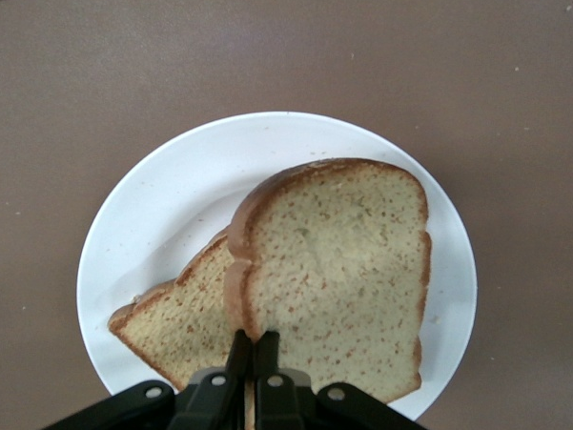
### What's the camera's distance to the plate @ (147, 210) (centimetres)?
I'd say 19.6 centimetres.

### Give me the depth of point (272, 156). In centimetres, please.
Close to 19.2 centimetres.

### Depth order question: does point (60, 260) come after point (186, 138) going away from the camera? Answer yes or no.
yes

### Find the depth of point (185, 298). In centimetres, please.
I'd estimate 20.5 centimetres.

